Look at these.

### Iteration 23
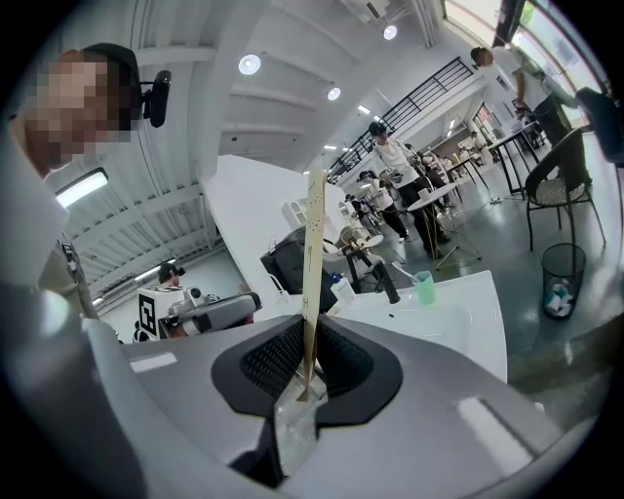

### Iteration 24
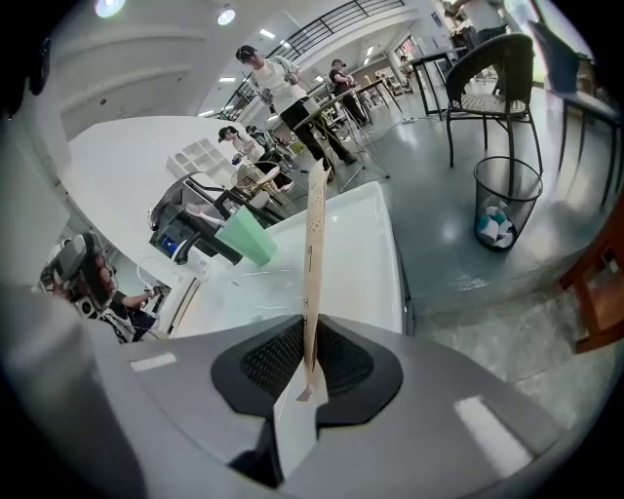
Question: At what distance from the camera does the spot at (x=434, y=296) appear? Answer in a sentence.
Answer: Judging by eye, the spot at (x=434, y=296) is 44 centimeters from the camera.

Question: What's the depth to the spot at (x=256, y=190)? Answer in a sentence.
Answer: The spot at (x=256, y=190) appears at a camera distance of 144 centimeters.

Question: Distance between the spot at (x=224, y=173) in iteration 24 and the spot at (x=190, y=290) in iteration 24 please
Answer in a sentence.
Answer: Measured point to point, the spot at (x=224, y=173) in iteration 24 and the spot at (x=190, y=290) in iteration 24 are 295 centimeters apart.

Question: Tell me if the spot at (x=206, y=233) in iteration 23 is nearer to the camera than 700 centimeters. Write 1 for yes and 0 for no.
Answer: 1

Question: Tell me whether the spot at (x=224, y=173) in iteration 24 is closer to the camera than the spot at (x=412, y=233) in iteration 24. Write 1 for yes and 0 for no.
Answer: 0

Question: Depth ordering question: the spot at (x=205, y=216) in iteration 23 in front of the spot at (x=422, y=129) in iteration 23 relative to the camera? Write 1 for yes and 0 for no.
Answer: 1

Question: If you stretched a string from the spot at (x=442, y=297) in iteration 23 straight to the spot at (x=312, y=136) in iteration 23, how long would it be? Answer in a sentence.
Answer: The actual distance between the spot at (x=442, y=297) in iteration 23 and the spot at (x=312, y=136) in iteration 23 is close to 742 centimeters.

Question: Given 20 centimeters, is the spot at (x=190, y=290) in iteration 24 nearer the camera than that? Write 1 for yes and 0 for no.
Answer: 0

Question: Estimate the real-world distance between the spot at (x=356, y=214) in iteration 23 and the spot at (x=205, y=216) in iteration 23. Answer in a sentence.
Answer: The distance separating the spot at (x=356, y=214) in iteration 23 and the spot at (x=205, y=216) in iteration 23 is roughly 356 centimeters.

